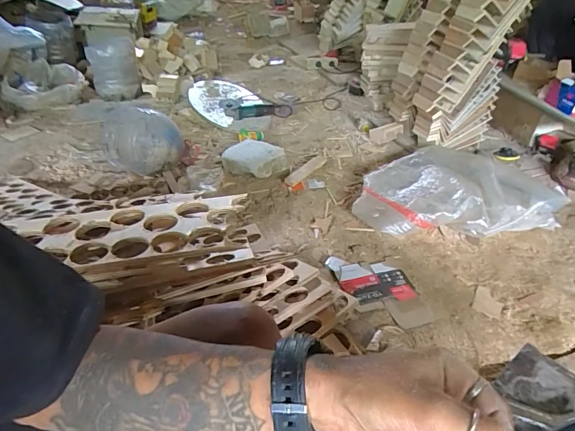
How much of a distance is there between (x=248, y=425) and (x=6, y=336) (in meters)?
0.16

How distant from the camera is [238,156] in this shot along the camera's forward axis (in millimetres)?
1582

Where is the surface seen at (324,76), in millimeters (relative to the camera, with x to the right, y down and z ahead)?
(240, -903, 2488)

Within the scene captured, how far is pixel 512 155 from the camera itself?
1.71m

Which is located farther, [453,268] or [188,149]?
[188,149]

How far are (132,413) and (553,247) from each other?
55.98 inches

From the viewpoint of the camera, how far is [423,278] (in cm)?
114.3

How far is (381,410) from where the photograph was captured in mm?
215

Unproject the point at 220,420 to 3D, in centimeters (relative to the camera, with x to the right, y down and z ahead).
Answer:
(-4.5, 13.8, 25.8)

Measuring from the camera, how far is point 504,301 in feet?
3.57

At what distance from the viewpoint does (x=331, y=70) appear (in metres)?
2.58

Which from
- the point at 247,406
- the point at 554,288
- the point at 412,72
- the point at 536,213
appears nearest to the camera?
the point at 247,406

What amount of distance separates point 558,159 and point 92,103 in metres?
2.54

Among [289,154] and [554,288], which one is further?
[289,154]

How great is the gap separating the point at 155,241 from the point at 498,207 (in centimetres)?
108.6

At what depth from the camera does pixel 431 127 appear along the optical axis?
158.4cm

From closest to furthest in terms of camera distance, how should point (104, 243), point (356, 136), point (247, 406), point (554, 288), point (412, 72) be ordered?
point (247, 406) < point (104, 243) < point (554, 288) < point (412, 72) < point (356, 136)

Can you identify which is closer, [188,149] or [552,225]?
[552,225]

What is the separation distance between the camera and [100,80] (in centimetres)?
248.7

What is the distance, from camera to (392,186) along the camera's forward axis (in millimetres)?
1446

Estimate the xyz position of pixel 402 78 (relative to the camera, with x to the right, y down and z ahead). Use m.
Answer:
(0.516, -0.612, 1.718)

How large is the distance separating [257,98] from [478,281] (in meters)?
1.57

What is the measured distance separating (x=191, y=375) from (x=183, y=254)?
354 mm
